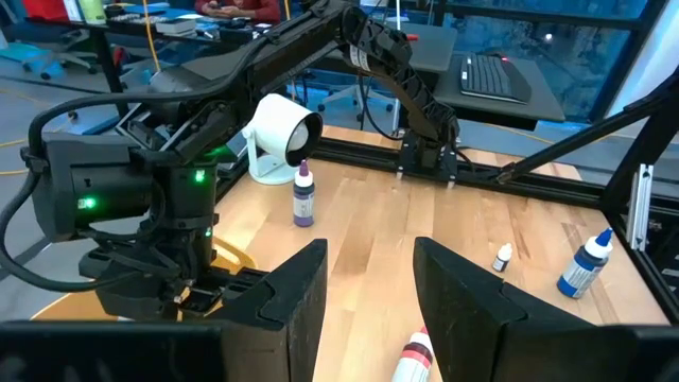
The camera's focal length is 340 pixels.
What's the depth of the point at (x=256, y=21) in this frame in centimeters?

234.3 centimeters, roughly.

What's the depth of the point at (x=175, y=225) in this frame in centimeters?

29.3 centimeters, roughly.

What's the depth of the point at (x=132, y=79) in this frame in centimeters?

353.1 centimeters, roughly.

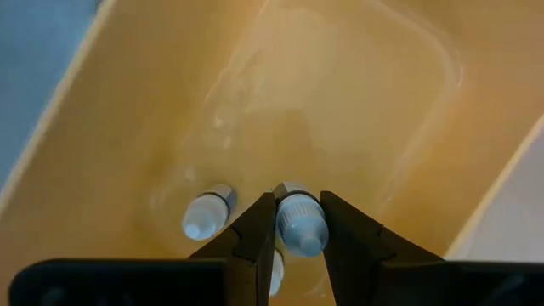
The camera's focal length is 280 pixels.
What's the depth of the point at (x=190, y=162) in this frame in centimeters?

15.3 centimeters, roughly.

What's the depth of the point at (x=500, y=229) in this frame in centimeters?

16.1 centimeters, roughly.

What's the depth of the point at (x=307, y=153) in this frame in centimeters?

15.5 centimeters, roughly.

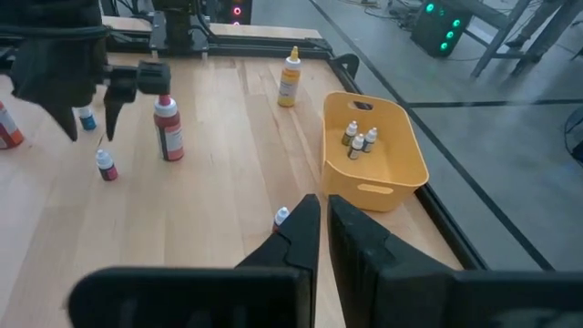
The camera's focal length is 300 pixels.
What's the depth of the point at (x=567, y=117) in this frame in centimeters?

264.3 centimeters, roughly.

What's the depth of the point at (x=523, y=142) in this frame in centimeters?

223.7 centimeters, roughly.

What's the depth of the point at (x=469, y=230) in this frame in centimeters?

152.1 centimeters, roughly.

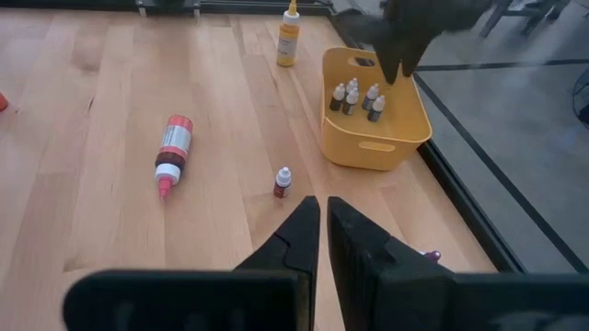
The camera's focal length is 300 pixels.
What's the depth of the point at (x=51, y=84) in this frame in centimeters?

45.7 centimeters, roughly.

What's the depth of the point at (x=421, y=234) in this frame in centimeters?

38.4 centimeters, roughly.

What's the depth of the point at (x=371, y=167) in this frame in centimeters?

43.0 centimeters, roughly.

